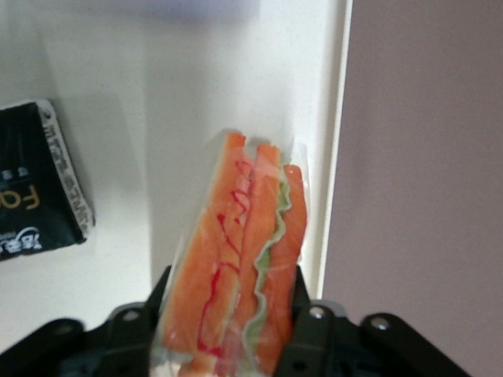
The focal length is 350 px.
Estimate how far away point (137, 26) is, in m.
0.179
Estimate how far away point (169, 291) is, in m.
0.122
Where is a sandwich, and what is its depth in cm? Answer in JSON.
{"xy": [240, 251], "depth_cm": 13.5}
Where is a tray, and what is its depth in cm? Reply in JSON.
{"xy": [144, 76], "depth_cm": 18.5}
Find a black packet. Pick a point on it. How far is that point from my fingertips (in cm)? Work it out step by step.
Where the fingertips would meet: pixel (236, 279), depth ≈ 15.5 cm
Black packet: pixel (16, 182), depth ≈ 16.1 cm
Forward = object depth − fingertip depth = 16.1 − 15.5 = 0.6 cm
Right of the fingertips ≈ -10.2 cm
Down from the fingertips ≈ -4.2 cm
Straight-line distance = √(forward² + right² + down²) = √(0.6² + (-10.2)² + (-4.2)²) = 11.0 cm
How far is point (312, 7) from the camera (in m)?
0.189
